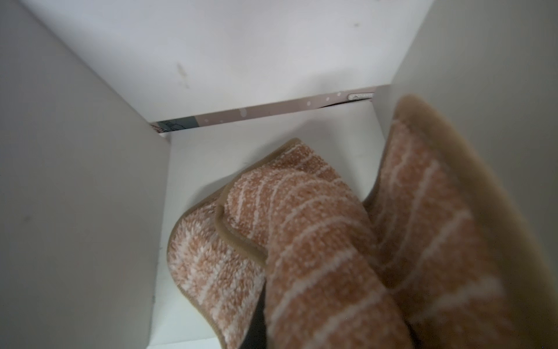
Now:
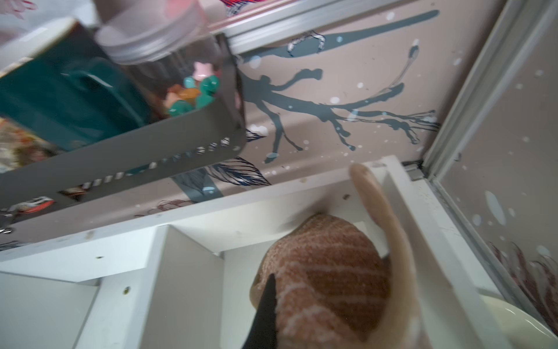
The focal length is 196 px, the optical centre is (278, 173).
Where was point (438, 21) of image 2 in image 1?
out of view
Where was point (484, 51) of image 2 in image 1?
out of view
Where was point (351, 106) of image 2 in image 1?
out of view
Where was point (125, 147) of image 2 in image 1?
out of view
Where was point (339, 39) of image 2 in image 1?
out of view
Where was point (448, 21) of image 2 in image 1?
out of view
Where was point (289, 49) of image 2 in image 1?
out of view
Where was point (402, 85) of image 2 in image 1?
out of view
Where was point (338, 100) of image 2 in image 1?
out of view
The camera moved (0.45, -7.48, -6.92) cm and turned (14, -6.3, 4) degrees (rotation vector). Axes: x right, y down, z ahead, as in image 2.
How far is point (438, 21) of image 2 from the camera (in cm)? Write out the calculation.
Match in image 1: out of view, so can't triangulate
Depth by eye ~ 30.9 cm
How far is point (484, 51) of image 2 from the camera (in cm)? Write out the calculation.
Match in image 1: out of view, so can't triangulate
Depth by eye ~ 32.7 cm
